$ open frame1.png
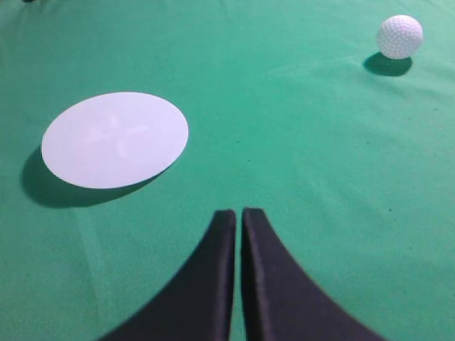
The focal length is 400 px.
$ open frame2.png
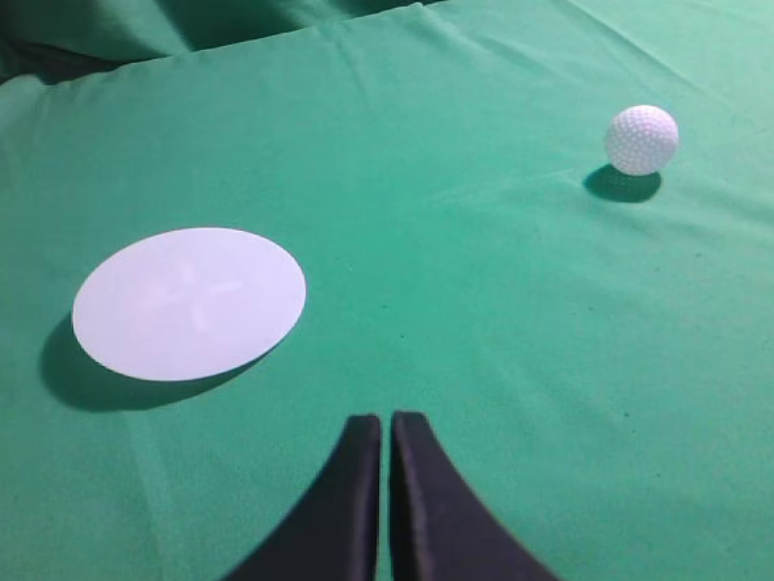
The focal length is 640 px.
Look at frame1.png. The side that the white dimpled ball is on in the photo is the right.
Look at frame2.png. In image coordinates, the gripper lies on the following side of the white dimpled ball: left.
